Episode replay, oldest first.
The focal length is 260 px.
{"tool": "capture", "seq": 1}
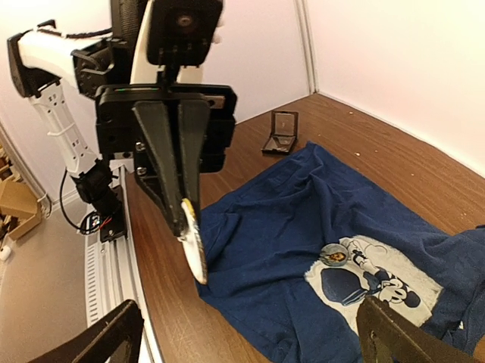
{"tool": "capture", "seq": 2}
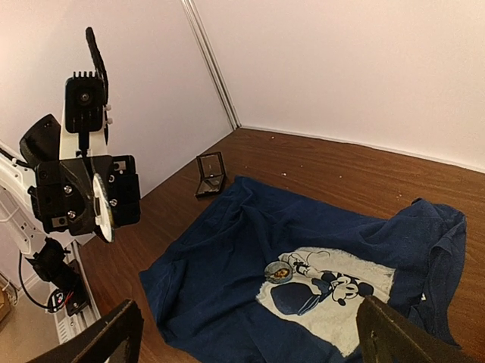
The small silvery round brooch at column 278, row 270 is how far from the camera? Approximately 0.373 metres
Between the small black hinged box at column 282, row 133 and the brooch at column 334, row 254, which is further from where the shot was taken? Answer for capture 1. The small black hinged box
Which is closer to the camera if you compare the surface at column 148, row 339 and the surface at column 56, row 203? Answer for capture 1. The surface at column 148, row 339
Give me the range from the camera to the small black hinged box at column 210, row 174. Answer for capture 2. Approximately 0.708 metres
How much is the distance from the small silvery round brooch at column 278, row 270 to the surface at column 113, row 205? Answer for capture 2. Approximately 0.261 metres
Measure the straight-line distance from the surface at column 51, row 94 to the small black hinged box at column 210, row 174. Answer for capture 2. Approximately 0.522 metres
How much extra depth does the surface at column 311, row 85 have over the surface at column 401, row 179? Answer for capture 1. Approximately 0.438 metres
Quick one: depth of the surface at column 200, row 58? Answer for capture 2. Approximately 0.849 metres
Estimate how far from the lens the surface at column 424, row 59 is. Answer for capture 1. Approximately 0.457 metres
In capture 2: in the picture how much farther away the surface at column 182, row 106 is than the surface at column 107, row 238 Approximately 0.707 metres
